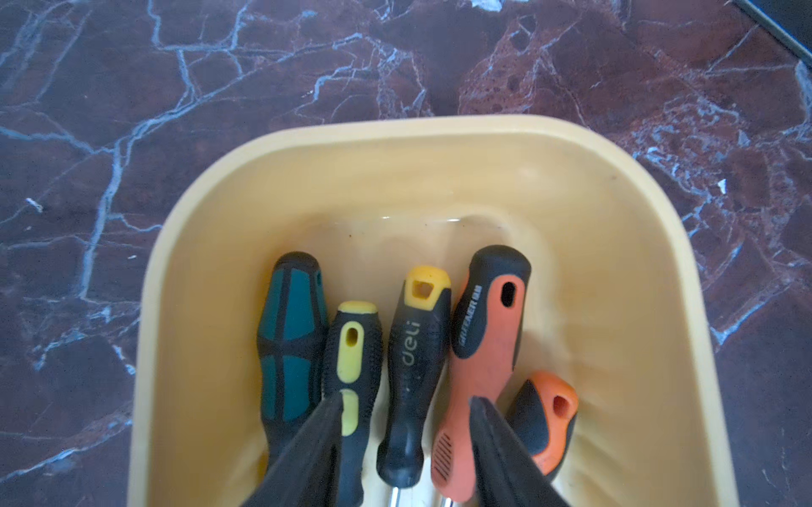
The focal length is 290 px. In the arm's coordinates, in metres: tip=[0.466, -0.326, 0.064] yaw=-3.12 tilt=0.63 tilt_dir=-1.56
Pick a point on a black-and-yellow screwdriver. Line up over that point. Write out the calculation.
Black-and-yellow screwdriver: pixel (418, 351)
Spot straight below the gripper: (404, 389)
Gap right in the image ≈ 0.005 m
Gap up in the image ≈ 0.016 m
Image right, in the arm's axes = (cos(yaw), sin(yaw)) = (cos(-3.12), sin(-3.12)) = (-1.000, -0.022)
Image up, in the arm's axes = (-sin(yaw), cos(yaw)) = (0.022, -1.000)
Move = gap right × image right + gap up × image up = 0.005 × (-1.000, -0.022) + 0.016 × (0.022, -1.000) = (-0.005, -0.016) m
New position = tip + move = (0.466, -0.326) + (-0.005, -0.016) = (0.461, -0.342) m
Distance to move = √((-0.005)² + (-0.016)²) = 0.017 m
Lined up already (within 0.02 m)? 0.017 < 0.02, so yes
